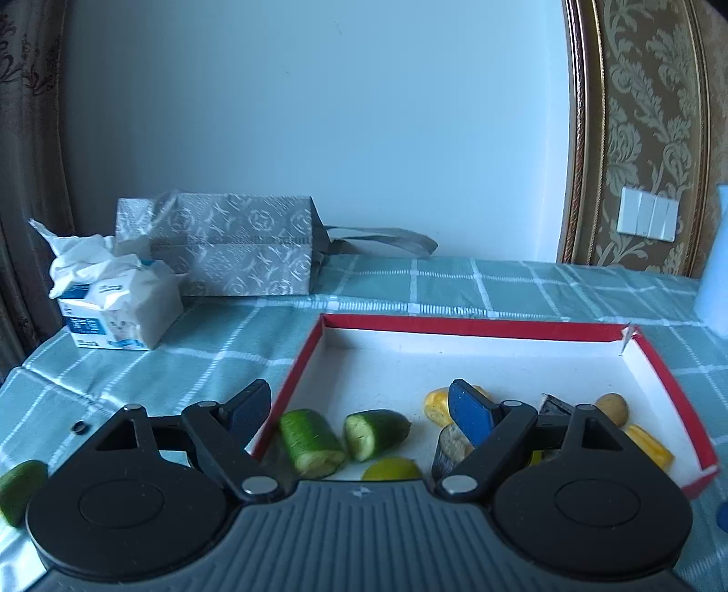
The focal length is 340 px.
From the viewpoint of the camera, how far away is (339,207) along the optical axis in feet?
2.194

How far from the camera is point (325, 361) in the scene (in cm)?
29.5

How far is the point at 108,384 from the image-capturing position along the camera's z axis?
0.259 meters

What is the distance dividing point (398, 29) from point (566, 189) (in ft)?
1.410

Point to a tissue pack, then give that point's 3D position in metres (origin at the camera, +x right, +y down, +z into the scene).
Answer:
(118, 309), at (-0.245, 0.006, 0.282)

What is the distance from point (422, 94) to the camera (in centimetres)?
54.3

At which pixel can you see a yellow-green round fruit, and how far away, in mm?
(391, 469), 163 mm

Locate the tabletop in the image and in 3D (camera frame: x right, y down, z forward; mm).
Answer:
[227, 346], at (-132, 43, 321)

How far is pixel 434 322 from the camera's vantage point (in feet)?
0.988

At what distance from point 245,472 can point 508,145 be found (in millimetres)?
676

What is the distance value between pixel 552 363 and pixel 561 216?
38.7 cm

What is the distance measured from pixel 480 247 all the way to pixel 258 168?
0.488m

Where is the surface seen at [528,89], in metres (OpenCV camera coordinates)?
(0.322, -0.410, 0.498)

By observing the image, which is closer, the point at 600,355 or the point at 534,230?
the point at 600,355

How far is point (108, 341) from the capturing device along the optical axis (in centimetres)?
30.3

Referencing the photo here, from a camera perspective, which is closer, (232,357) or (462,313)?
(232,357)

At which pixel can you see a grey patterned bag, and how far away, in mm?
(232,248), 398 mm

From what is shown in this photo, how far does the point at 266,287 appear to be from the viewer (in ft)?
1.302

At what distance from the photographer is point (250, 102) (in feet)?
1.916

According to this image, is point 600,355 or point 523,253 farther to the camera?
point 523,253

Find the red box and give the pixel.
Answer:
(477, 324)

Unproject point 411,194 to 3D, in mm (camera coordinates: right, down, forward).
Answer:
(98, -212, 637)
